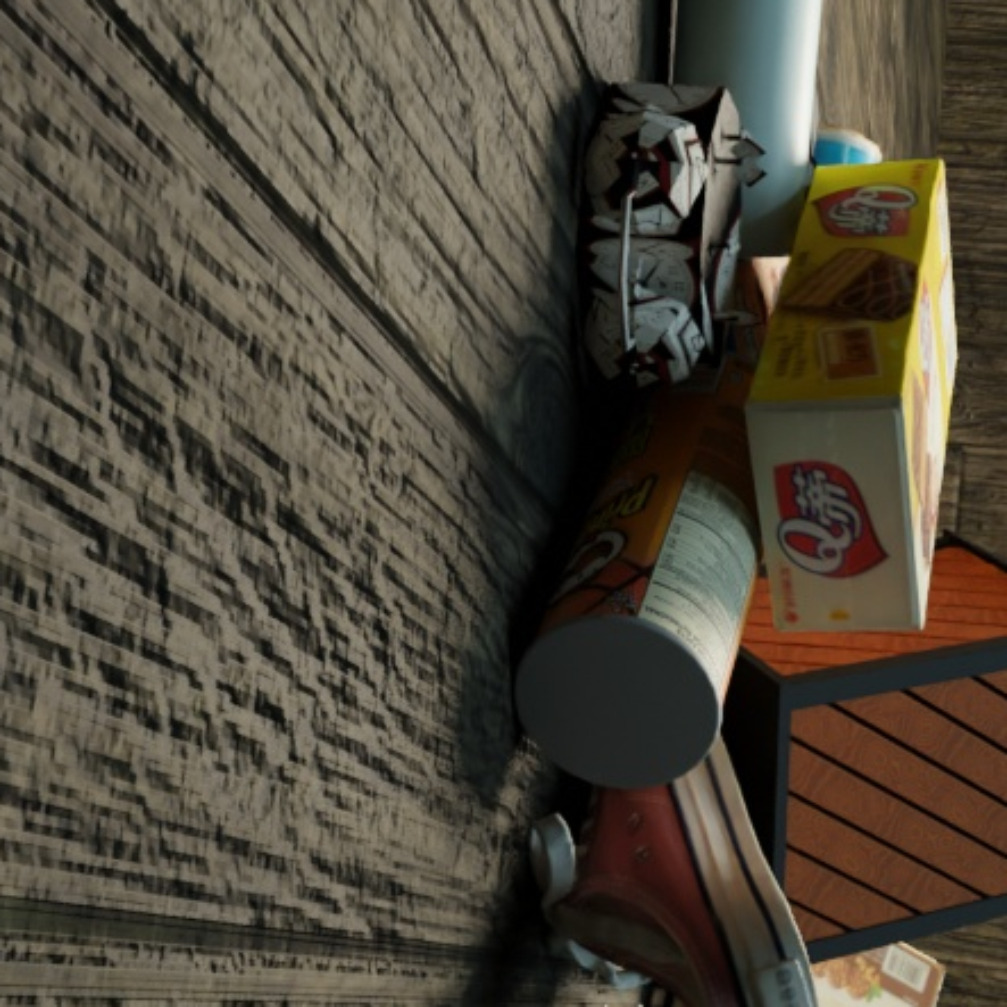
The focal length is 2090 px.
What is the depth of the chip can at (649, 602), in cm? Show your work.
Edge pixels: (732, 360), (627, 791)
Real size across the line of sight ≈ 17.6 cm
Size in pixels = √((732 - 627)² + (791 - 360)²) = 444 px
Depth = focal length · real size / size in pixels = 2090 · 17.6 / 444 = 82.8 cm
